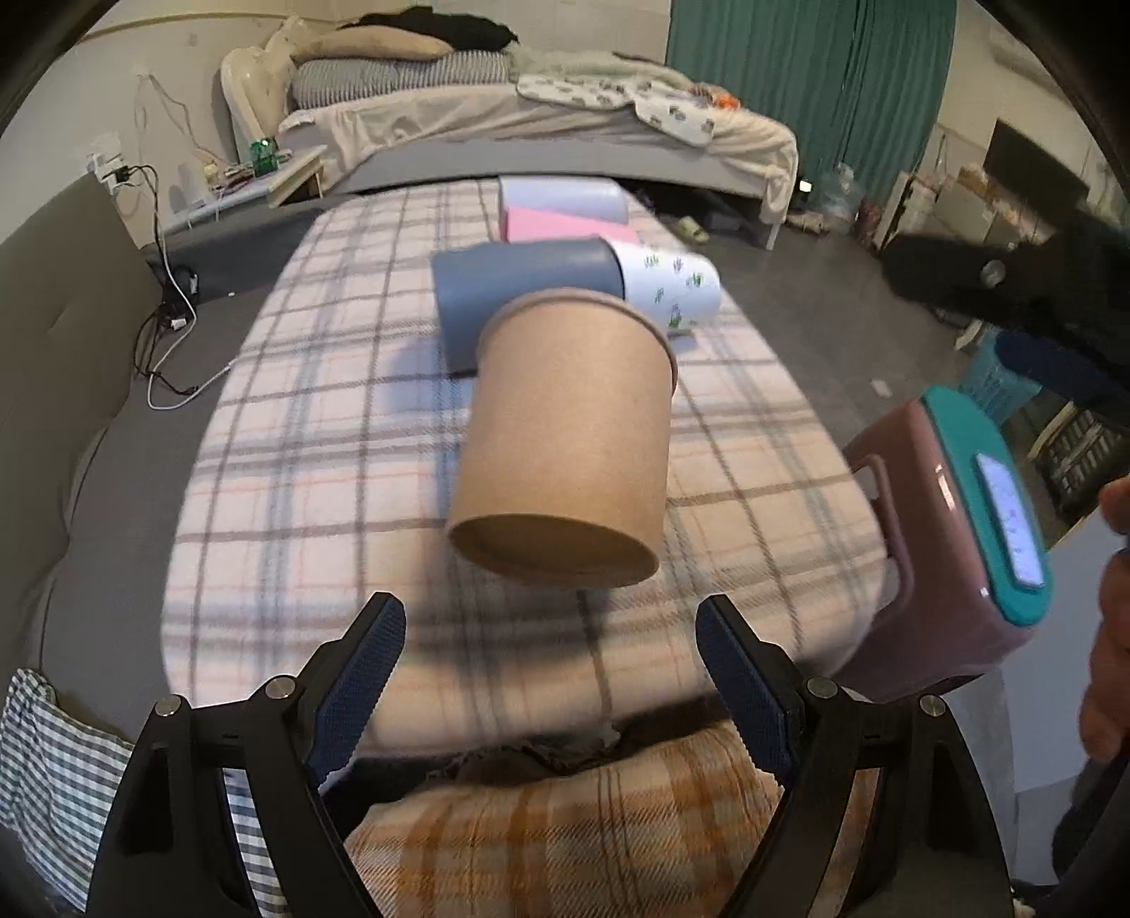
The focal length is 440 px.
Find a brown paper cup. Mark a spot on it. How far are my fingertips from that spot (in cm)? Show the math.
Where the fingertips would meet: at (548, 596), depth ≈ 13.1 cm
Brown paper cup: at (558, 498), depth ≈ 11.7 cm
Ahead = object depth - fingertip depth = 11.7 - 13.1 = -1.4 cm
Right of the fingertips ≈ 0.3 cm
Down from the fingertips ≈ -3.0 cm
Distance = √(ahead² + right² + down²) = √((-1.4)² + 0.3² + (-3.0)²) = 3.3 cm
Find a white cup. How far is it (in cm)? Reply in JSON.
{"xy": [676, 288], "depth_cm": 23.3}
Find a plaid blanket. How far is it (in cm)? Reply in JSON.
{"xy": [323, 476], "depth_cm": 20.3}
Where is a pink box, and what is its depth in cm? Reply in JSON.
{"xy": [523, 224], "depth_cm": 24.8}
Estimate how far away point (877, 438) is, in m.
0.409
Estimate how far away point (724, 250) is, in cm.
150.2
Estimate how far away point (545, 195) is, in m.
0.282
